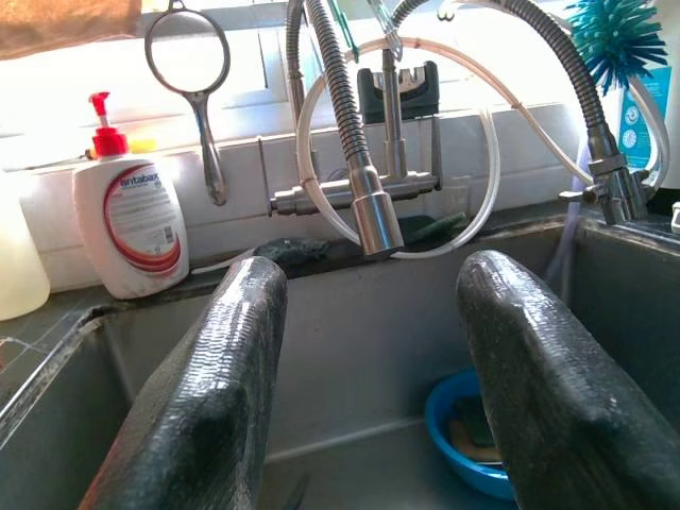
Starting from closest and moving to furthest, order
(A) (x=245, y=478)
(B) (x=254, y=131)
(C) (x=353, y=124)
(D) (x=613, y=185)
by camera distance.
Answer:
1. (A) (x=245, y=478)
2. (C) (x=353, y=124)
3. (D) (x=613, y=185)
4. (B) (x=254, y=131)

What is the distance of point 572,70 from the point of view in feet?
0.990

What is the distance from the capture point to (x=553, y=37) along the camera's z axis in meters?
0.305

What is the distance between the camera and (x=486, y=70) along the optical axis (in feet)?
1.299

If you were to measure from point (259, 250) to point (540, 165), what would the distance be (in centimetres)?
35.5

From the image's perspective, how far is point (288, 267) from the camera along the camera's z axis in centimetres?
42.0

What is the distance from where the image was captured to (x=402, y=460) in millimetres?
444

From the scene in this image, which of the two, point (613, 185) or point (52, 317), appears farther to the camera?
point (52, 317)

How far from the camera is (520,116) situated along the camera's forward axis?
1.621 ft

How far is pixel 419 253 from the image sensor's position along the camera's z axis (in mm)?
425

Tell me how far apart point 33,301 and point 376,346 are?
1.134ft

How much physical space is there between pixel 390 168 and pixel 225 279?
14.38 inches

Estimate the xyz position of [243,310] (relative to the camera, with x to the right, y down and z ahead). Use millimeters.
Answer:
(-17, 11, 72)

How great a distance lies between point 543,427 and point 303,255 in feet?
1.211

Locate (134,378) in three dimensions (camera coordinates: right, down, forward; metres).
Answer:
(-0.203, 0.126, 0.401)

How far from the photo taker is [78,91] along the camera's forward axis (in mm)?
443

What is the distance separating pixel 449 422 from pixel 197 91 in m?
0.440

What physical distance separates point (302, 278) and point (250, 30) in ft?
0.843

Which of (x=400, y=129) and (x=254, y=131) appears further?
(x=254, y=131)

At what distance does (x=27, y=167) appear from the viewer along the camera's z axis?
16.45 inches

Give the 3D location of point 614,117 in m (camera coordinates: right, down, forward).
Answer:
(0.308, -0.150, 0.469)

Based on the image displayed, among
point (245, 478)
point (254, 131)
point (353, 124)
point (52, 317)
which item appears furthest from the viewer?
point (254, 131)

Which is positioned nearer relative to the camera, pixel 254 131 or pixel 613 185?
pixel 613 185
